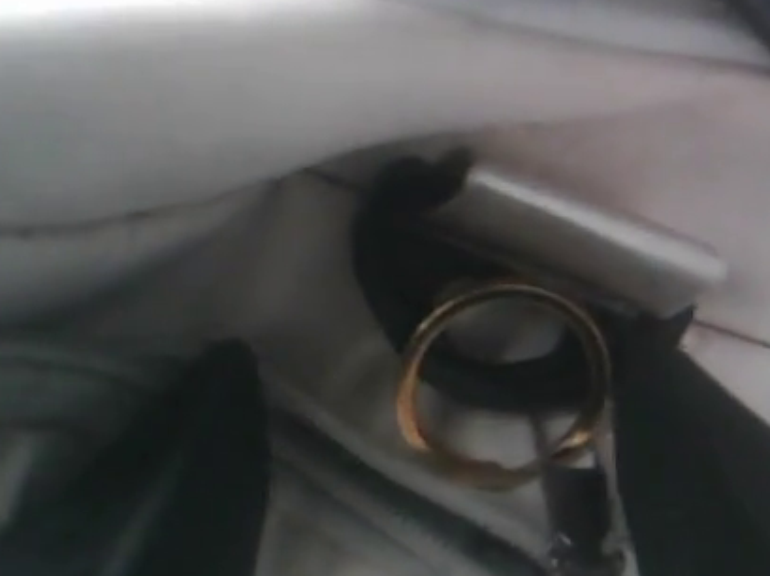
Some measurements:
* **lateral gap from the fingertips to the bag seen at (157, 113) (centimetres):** left by 2.7
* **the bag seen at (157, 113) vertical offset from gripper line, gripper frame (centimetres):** up by 4.7
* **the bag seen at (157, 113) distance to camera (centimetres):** 8.7
